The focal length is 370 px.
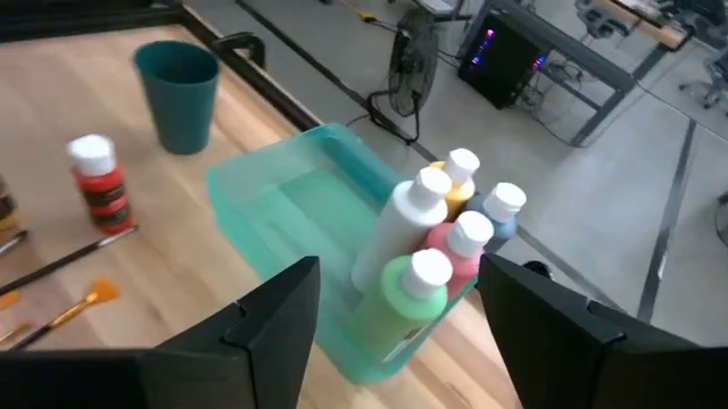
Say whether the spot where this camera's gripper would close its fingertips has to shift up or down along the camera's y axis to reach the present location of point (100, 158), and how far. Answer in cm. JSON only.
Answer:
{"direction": "up", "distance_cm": 5.5}

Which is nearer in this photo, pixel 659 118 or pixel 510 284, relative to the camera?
pixel 510 284

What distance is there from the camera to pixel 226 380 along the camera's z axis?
5.1cm

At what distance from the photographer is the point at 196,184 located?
0.417 meters

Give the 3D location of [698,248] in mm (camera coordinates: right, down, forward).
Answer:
(2138, 286, 2388)

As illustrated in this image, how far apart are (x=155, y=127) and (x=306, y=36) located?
2.362 m

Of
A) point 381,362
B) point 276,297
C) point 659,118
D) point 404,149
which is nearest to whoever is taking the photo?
point 276,297

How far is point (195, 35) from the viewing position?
600mm

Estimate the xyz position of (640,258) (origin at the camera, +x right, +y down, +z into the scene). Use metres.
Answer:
(1.557, 0.312, 2.115)

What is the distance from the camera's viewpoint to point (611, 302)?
1.797 metres

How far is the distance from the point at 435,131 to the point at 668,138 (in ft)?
8.943

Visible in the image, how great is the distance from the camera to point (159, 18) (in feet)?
1.912

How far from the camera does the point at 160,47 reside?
0.387 metres

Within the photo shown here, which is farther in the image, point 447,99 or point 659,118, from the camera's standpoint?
point 659,118

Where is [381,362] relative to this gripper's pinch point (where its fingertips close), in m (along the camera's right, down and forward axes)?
(-0.003, 0.108, 0.185)

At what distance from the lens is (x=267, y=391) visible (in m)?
0.066

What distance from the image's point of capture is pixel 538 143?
2611 millimetres

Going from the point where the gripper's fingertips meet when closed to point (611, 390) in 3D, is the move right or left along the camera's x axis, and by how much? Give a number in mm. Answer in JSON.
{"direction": "right", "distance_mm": 27}

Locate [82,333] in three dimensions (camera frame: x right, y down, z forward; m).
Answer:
(-0.230, 0.103, 0.290)

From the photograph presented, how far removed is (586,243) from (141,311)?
2.228m

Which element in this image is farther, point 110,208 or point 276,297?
point 110,208

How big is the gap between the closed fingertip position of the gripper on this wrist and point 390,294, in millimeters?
142

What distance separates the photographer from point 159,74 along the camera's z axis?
0.399 m

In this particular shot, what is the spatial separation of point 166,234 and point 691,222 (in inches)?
130.20

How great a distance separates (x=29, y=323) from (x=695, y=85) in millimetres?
6262

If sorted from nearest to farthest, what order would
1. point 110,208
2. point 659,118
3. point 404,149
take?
1. point 110,208
2. point 404,149
3. point 659,118

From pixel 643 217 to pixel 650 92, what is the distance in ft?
8.110
